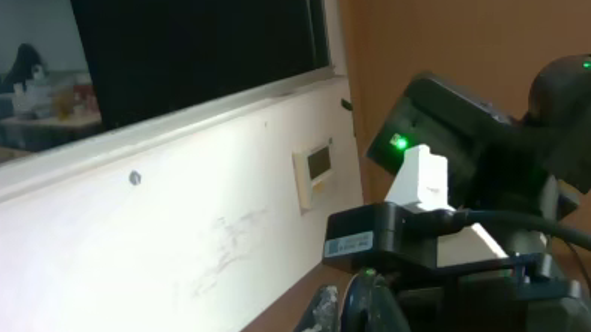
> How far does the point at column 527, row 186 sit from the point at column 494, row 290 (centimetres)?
About 9.2 cm.
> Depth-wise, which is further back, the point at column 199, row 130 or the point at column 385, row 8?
The point at column 385, row 8 is the farther one.
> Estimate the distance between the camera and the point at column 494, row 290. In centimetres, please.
It's 21.0 cm away.
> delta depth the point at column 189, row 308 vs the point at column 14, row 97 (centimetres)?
About 17.4 cm further away.
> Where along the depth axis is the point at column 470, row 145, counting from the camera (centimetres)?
28.7 cm.
